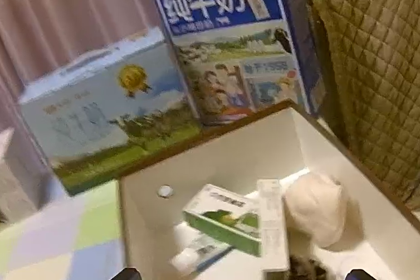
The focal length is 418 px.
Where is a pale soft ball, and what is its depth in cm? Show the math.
Pixel: (317, 209)
Edge pixels: (300, 175), (339, 241)
Span in pixels = √((339 - 300)² + (241 - 175)²) = 77 px
True span ≈ 8.5 cm
Distance = focal length × true span / span in pixels = 418 × 8.5 / 77 = 46.1 cm
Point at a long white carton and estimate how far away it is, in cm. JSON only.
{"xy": [273, 226], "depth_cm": 44.0}
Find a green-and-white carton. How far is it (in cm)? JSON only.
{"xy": [225, 218], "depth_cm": 50.6}
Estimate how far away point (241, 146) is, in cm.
54.7
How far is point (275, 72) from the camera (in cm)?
65.6
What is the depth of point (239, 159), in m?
0.56
